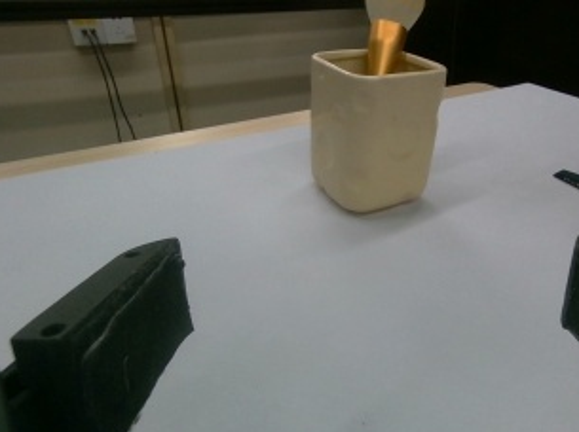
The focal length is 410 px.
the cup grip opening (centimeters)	9.5
